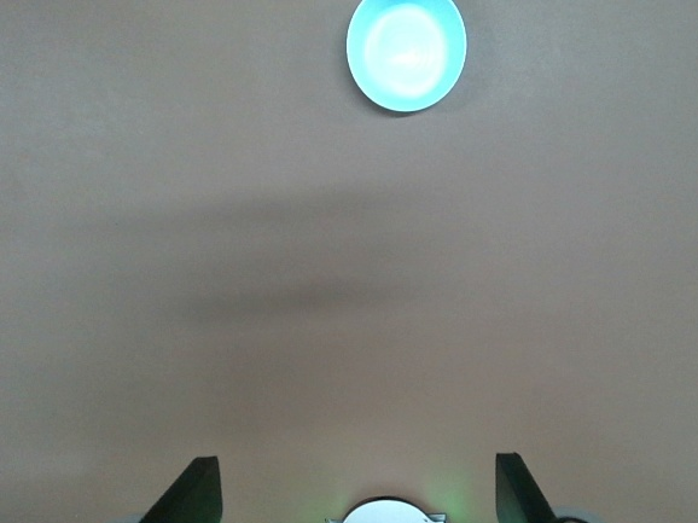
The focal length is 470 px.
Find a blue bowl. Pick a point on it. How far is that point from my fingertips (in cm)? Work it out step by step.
Where the fingertips would meet: at (358, 461), depth ≈ 16.4 cm
Blue bowl: at (406, 45), depth ≈ 49.4 cm
Ahead = object depth - fingertip depth = 49.4 - 16.4 = 33.0 cm
Right of the fingertips ≈ 2.9 cm
Down from the fingertips ≈ -32.2 cm
Distance = √(ahead² + right² + down²) = √(33.0² + 2.9² + (-32.2)²) = 46.2 cm
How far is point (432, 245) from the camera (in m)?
0.573
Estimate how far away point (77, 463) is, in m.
0.688
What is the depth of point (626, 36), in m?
0.492
